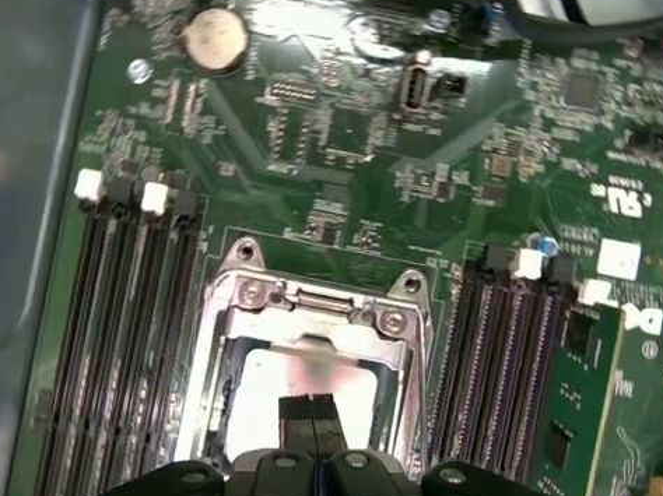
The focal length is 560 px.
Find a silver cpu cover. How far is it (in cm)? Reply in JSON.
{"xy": [277, 337], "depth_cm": 17.6}
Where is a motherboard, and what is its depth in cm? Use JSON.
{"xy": [374, 201], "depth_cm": 18.4}
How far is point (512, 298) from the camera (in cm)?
17.8
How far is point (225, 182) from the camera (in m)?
0.184
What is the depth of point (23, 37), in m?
0.143
